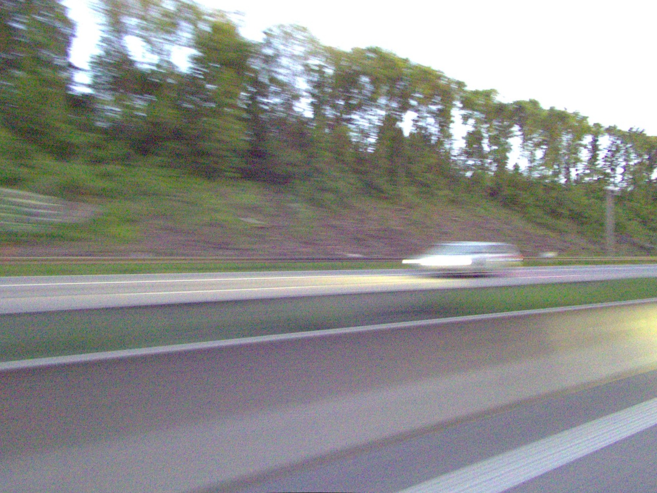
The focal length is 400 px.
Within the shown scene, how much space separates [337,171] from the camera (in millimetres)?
55315

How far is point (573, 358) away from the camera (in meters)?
4.57

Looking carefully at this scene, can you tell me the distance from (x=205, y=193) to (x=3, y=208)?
19.4 meters

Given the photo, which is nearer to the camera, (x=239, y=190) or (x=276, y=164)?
(x=239, y=190)

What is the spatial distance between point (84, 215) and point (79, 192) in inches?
193

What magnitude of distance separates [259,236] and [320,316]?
32.1m

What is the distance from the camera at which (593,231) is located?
7431 cm

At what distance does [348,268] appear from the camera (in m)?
25.1

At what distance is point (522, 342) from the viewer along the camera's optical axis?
4.19m

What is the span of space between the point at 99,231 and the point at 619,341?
31.3 meters

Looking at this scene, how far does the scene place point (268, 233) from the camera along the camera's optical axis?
36.6 m

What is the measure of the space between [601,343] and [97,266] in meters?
21.5

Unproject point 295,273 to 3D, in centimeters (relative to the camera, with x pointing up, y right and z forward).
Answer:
(-130, -167, 2005)

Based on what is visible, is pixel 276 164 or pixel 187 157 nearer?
pixel 187 157

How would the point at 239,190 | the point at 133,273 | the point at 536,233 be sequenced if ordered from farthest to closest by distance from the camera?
1. the point at 536,233
2. the point at 239,190
3. the point at 133,273

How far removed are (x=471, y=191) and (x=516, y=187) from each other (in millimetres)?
8572

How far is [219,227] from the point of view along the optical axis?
35.1m

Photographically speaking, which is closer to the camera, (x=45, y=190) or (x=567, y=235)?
(x=45, y=190)

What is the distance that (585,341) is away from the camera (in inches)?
189

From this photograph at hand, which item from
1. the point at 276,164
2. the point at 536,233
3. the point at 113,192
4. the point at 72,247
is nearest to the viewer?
the point at 72,247

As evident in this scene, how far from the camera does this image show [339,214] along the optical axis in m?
47.9

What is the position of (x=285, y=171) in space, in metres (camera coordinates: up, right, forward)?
(8.76, -5.32, 49.31)

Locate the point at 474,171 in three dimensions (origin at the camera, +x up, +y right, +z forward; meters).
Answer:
(13.23, 26.71, 75.10)
